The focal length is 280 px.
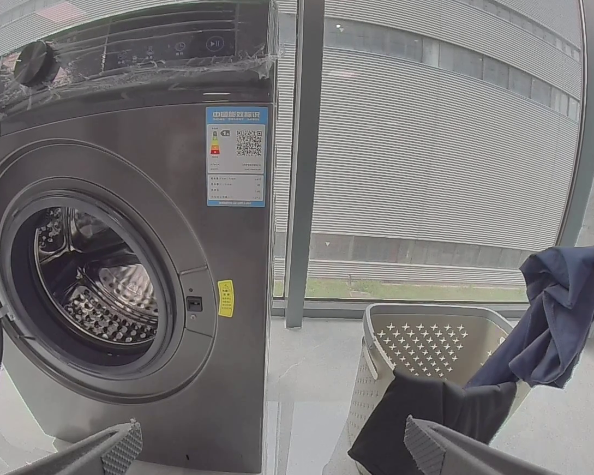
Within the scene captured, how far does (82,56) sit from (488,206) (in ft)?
4.88

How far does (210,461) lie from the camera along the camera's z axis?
474 millimetres

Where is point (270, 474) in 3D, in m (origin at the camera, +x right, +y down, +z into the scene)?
(-0.051, 0.539, 0.511)

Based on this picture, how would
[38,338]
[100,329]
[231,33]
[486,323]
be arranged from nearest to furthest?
[231,33], [38,338], [100,329], [486,323]

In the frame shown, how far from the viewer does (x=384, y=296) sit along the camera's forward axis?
51.12 inches

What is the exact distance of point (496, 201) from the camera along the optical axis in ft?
3.98

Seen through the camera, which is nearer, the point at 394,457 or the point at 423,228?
the point at 394,457

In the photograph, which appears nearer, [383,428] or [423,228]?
[383,428]

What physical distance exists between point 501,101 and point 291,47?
3.039 feet

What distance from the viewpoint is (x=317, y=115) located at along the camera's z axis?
2.947ft

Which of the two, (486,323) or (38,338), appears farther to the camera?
(486,323)

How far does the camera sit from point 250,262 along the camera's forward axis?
34.4cm

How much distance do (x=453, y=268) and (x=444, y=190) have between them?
1.264 ft

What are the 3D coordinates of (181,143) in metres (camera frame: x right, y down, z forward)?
(-0.125, -0.107, 0.295)

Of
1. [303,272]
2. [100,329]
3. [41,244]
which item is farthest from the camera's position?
[303,272]

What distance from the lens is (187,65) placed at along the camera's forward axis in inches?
10.39

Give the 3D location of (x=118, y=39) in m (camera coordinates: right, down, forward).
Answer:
(-0.189, -0.231, 0.251)

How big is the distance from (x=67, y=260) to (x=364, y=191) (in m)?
1.04

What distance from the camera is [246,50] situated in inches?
10.46

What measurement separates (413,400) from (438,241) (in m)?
0.99

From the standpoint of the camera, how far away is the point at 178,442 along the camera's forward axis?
0.45 m

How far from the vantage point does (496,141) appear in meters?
1.13

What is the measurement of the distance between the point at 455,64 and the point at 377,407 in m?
1.27
